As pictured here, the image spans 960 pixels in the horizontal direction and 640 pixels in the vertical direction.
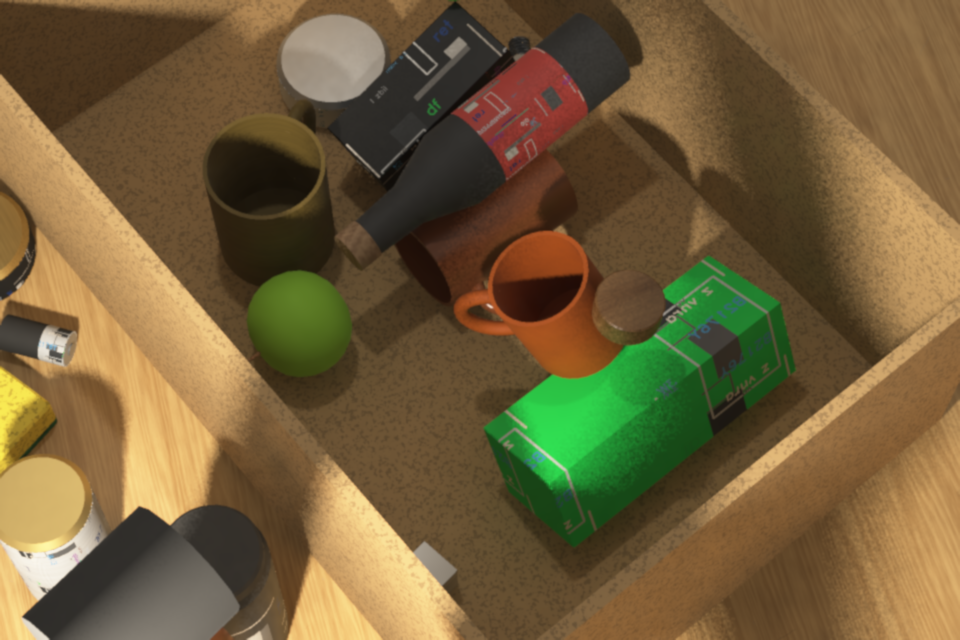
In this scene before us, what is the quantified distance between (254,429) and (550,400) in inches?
8.14

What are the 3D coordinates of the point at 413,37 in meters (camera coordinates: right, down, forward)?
(-0.051, -0.217, 1.593)

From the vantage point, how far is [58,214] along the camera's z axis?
141.0 centimetres

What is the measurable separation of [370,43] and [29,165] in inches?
11.51

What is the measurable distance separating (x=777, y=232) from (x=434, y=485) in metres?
0.300

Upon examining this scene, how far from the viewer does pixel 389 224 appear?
1.400 m

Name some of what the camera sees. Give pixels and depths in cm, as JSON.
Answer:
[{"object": "battery", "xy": [37, 340], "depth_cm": 145.6}]

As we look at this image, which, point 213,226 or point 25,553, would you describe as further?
point 213,226

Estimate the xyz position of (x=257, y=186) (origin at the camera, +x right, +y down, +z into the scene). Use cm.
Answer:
(-16.3, -9.8, 152.2)

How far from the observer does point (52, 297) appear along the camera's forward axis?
1499mm

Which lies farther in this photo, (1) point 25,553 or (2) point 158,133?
(2) point 158,133

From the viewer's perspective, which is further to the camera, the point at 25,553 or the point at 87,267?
the point at 87,267

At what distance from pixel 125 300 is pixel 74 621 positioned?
654 mm

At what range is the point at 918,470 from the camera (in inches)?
56.58

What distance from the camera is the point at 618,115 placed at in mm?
1561

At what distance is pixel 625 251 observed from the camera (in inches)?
59.46

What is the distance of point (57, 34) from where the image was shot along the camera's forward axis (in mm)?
1471

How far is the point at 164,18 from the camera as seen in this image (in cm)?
154.7
